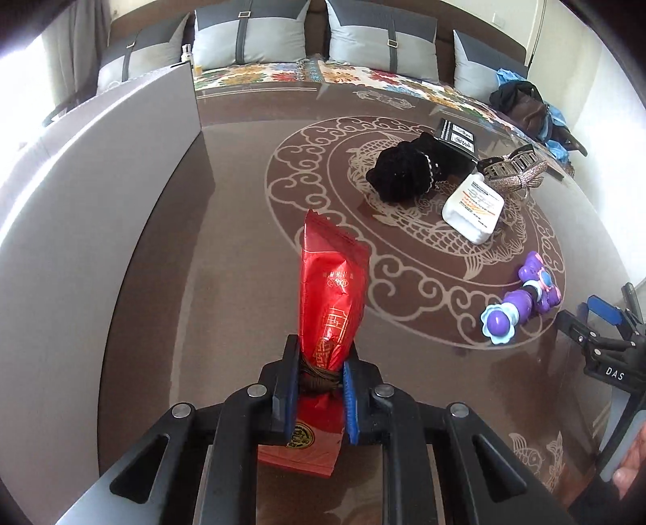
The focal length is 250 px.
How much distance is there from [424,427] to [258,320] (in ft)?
0.336

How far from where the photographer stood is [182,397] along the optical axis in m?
0.110

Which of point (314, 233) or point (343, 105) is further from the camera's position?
point (343, 105)

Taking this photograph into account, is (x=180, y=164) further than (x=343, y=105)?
No

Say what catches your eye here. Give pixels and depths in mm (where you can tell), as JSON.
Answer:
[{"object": "brown table", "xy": [242, 263], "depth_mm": 155}, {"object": "red foil packet", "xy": [335, 283], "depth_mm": 94}, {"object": "brown cord", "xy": [319, 378]}, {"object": "tall grey panel-walled bin", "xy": [101, 202]}]

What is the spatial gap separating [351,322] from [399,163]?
0.461ft

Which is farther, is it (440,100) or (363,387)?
(440,100)

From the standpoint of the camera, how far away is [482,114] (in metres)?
0.683

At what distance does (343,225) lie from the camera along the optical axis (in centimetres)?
17.7

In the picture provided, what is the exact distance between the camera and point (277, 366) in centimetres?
9.2

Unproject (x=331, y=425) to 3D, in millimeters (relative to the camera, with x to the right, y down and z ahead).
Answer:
(6, 60, 91)

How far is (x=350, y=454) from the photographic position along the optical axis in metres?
0.103

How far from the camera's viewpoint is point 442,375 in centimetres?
12.5

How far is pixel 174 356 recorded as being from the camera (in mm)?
121

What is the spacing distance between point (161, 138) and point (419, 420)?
265 millimetres

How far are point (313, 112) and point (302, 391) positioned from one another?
338 mm

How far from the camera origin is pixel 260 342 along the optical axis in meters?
0.131

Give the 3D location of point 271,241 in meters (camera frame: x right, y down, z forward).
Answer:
(-0.030, -0.027, 0.166)
